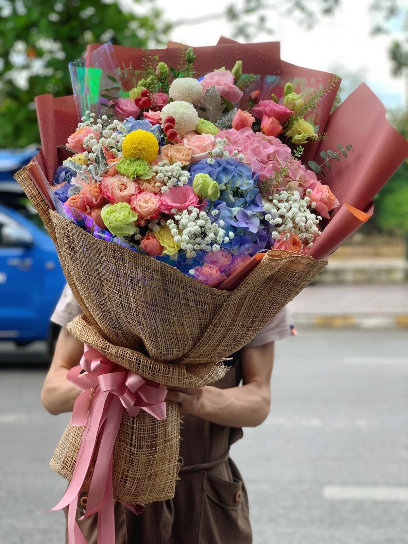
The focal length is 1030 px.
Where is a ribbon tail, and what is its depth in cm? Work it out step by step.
Pixel: (104, 457)
Opposite edges: (90, 515), (117, 397)
Span in the image = sqrt((117 - 90)^2 + (515 - 397)^2) = 121 px
Real span ≈ 22.8 cm
Depth = focal length * real span / span in the image = 1030 * 22.8 / 121 = 194.1 cm
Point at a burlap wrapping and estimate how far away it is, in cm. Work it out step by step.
Pixel: (160, 337)
Opposite edges: (119, 497), (174, 269)
Span in the image = sqrt((174 - 119)^2 + (497 - 269)^2) = 235 px
Real span ≈ 42.8 cm
Depth = focal length * real span / span in the image = 1030 * 42.8 / 235 = 187.6 cm
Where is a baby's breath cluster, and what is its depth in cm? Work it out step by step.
Pixel: (196, 232)
Opposite edges: (168, 219), (220, 243)
Span in the image = sqrt((220 - 168)^2 + (243 - 219)^2) = 57 px
Real span ≈ 10.0 cm
Depth = focal length * real span / span in the image = 1030 * 10.0 / 57 = 180.7 cm
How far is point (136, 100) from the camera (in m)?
1.978
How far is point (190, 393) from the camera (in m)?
1.999
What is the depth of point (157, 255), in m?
1.831
